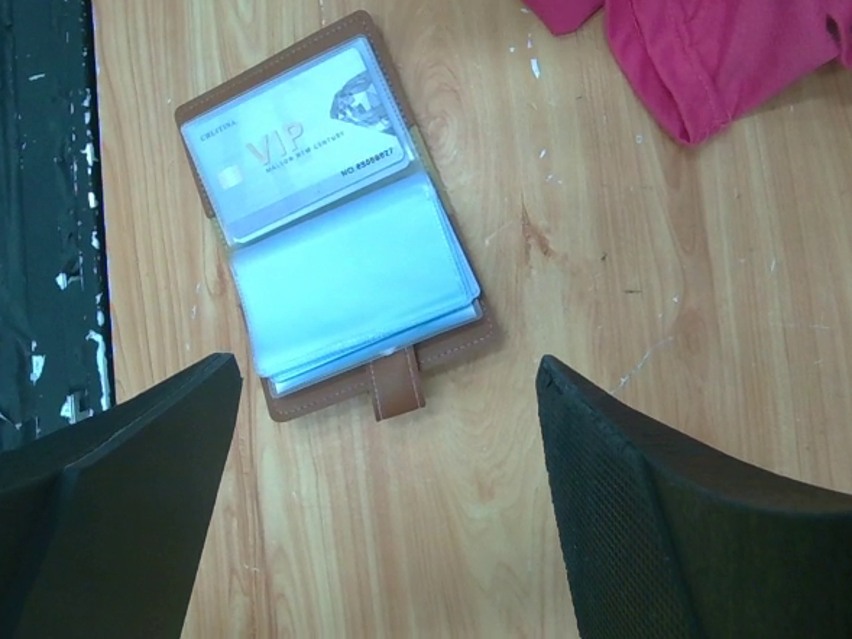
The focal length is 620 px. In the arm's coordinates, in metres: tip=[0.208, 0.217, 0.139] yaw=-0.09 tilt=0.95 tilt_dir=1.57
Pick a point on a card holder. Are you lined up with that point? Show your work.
Card holder: pixel (421, 321)
Going straight down, the gripper lands at: (425, 355)
Gap right in the image: about -0.001 m
Gap up in the image: about 0.014 m
Image right, in the arm's axes = (cos(yaw), sin(yaw)) = (cos(-0.09), sin(-0.09)) = (0.996, -0.090)
Image up, in the arm's axes = (-sin(yaw), cos(yaw)) = (0.090, 0.996)
Move = gap right * image right + gap up * image up = -0.001 * (0.996, -0.090) + 0.014 * (0.090, 0.996) = (0.000, 0.014) m
New position = tip + move = (0.208, 0.217) + (0.000, 0.014) = (0.208, 0.231) m
Distance to move = sqrt(0.000^2 + 0.014^2) = 0.014 m
Lined up (within 0.02 m)? 0.014 < 0.02, so yes
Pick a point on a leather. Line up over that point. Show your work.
Leather: pixel (386, 378)
Going straight down, the gripper lands at: (425, 355)
Gap right in the image: about -0.015 m
Gap up in the image: about -0.009 m
Image right, in the arm's axes = (cos(yaw), sin(yaw)) = (cos(-0.09), sin(-0.09)) = (0.996, -0.090)
Image up, in the arm's axes = (-sin(yaw), cos(yaw)) = (0.090, 0.996)
Move = gap right * image right + gap up * image up = -0.015 * (0.996, -0.090) + (-0.009) * (0.090, 0.996) = (-0.016, -0.008) m
New position = tip + move = (0.208, 0.217) + (-0.016, -0.008) = (0.192, 0.209) m
Distance to move = sqrt((-0.016)^2 + (-0.008)^2) = 0.018 m
Lined up to begin with (within 0.02 m)? 0.018 < 0.02, so yes
